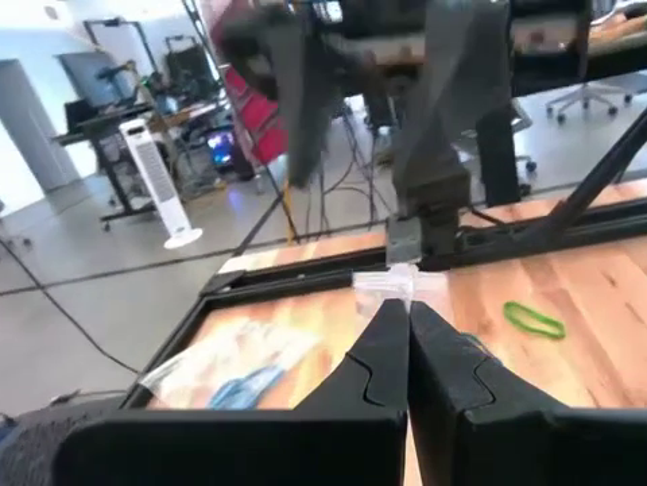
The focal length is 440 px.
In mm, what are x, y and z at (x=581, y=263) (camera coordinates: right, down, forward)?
(322, 26, 513)

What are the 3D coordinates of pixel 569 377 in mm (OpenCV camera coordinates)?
(221, 121, 369)

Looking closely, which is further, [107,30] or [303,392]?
[107,30]

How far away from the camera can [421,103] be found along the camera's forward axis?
177mm

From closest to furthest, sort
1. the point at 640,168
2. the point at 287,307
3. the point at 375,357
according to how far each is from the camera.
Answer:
the point at 375,357
the point at 287,307
the point at 640,168

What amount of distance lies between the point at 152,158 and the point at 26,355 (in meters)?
1.508

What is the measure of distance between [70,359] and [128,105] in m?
2.537

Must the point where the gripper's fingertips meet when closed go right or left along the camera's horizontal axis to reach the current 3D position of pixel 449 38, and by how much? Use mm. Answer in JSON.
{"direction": "right", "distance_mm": 30}

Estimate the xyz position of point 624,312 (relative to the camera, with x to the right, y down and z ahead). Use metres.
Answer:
(0.310, 0.072, 0.418)

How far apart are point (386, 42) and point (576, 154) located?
321.6 cm

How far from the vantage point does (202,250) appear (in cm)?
327.8

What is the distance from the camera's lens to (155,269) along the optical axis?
3.164 m

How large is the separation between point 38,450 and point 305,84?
825mm

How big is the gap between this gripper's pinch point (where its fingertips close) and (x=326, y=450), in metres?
0.076

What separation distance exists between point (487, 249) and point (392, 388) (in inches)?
21.96

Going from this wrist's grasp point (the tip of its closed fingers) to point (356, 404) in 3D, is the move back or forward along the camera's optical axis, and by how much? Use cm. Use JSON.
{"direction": "back", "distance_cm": 5.1}

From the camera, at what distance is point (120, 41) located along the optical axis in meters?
4.663

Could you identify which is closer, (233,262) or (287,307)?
(287,307)

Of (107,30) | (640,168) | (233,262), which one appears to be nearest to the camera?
(233,262)

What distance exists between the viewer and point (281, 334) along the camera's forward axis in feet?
1.884

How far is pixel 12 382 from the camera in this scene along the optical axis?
227.7cm

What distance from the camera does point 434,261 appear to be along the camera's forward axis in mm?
601

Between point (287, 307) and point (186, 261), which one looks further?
point (186, 261)

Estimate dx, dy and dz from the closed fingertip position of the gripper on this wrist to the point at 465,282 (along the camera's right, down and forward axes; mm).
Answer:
(164, 32, 446)

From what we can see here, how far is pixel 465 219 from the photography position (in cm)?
67.3

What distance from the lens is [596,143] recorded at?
294.8 centimetres

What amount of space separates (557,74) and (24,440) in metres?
0.955
